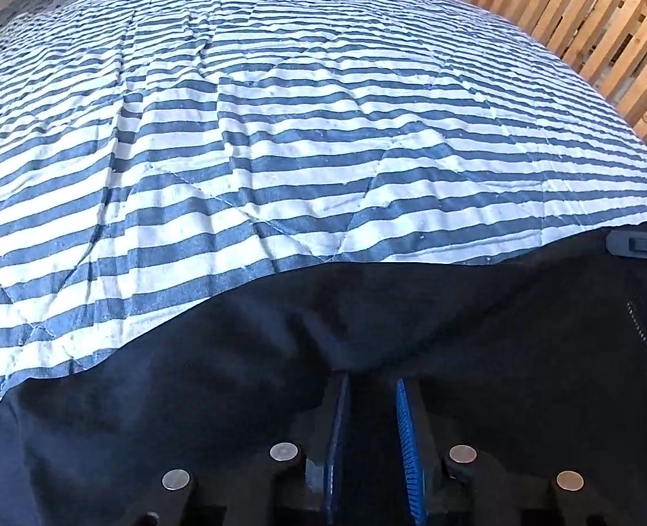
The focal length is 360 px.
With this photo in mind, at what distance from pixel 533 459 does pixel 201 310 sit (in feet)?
0.46

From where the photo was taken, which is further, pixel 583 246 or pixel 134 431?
pixel 583 246

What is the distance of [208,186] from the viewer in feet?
0.53

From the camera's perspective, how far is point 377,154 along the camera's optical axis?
19.6cm

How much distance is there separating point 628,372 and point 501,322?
0.302 ft

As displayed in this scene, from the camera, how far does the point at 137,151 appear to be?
0.17 m

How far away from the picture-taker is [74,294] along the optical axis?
0.402ft

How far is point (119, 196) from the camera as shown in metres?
0.15

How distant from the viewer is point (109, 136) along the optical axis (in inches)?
6.85

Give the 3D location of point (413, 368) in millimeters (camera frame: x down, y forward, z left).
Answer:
(39, 128, -33)

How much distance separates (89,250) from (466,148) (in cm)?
22.5

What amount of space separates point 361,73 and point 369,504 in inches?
10.71

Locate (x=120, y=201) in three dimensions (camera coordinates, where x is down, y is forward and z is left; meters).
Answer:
(-0.031, 0.151, 0.097)

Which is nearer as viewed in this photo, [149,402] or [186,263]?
[149,402]

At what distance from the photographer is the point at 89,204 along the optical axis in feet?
0.48

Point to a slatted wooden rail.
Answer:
(628, 30)

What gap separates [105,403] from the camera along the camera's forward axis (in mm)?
103

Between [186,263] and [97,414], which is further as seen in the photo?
[186,263]
